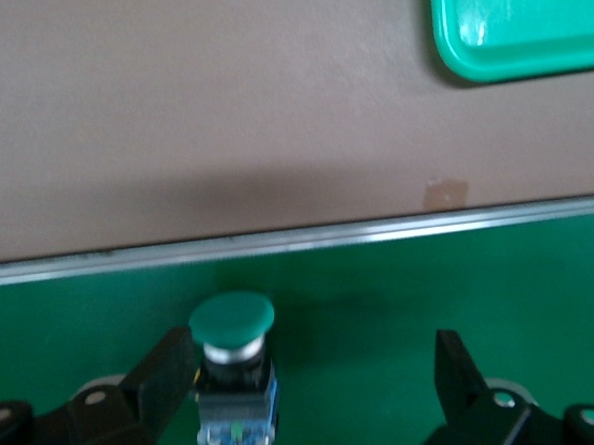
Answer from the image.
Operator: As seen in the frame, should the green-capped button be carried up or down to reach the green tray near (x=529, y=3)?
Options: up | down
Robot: up
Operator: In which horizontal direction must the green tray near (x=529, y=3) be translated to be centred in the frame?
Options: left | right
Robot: left
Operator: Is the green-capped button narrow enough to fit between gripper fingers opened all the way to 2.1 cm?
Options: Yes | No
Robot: No
